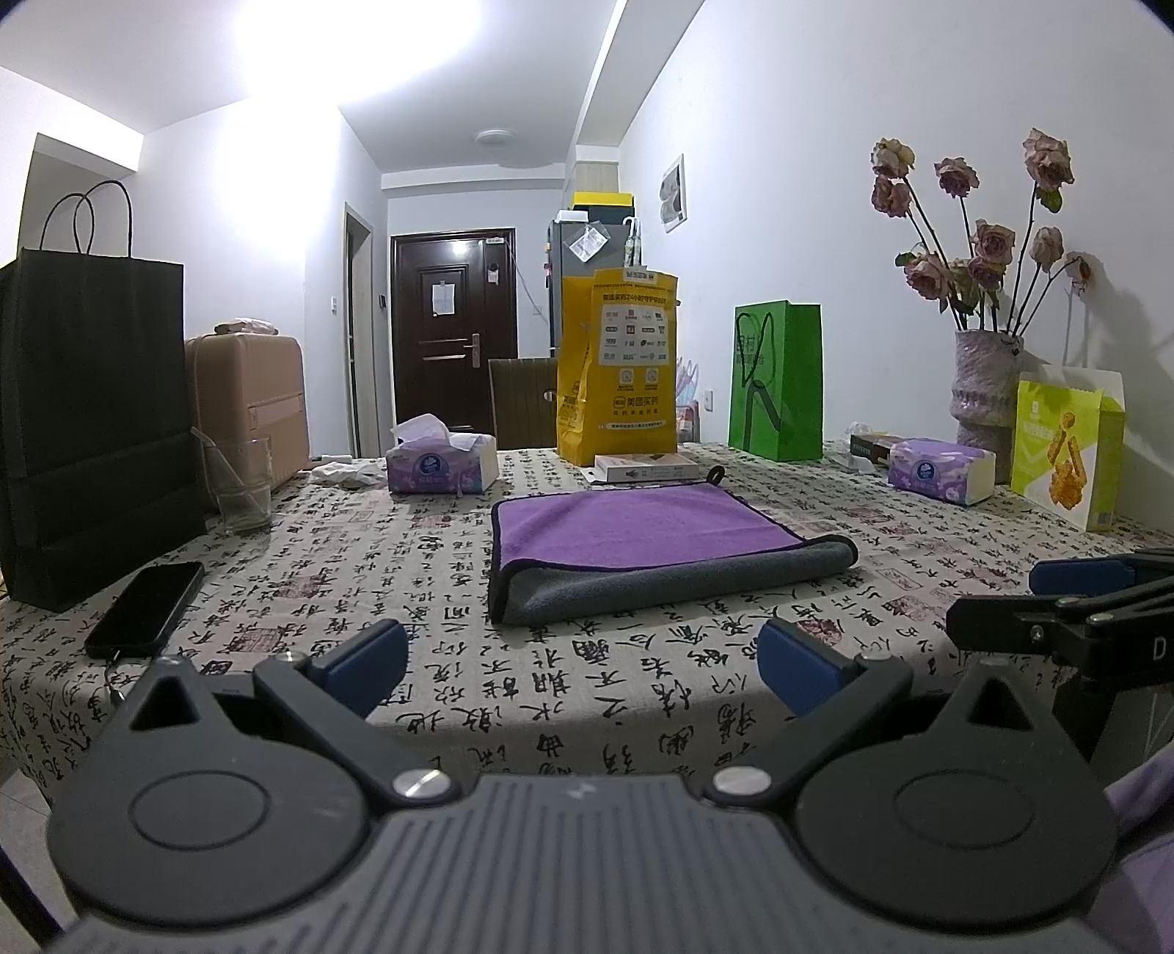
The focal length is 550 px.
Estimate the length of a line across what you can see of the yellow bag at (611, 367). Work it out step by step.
Actual size ~ 19.4 cm
Edges: (559, 367), (674, 367)
Size in pixels = 674 - 559 = 115 px
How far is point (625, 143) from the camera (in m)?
3.365
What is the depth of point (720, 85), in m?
1.730
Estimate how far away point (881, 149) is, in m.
0.654
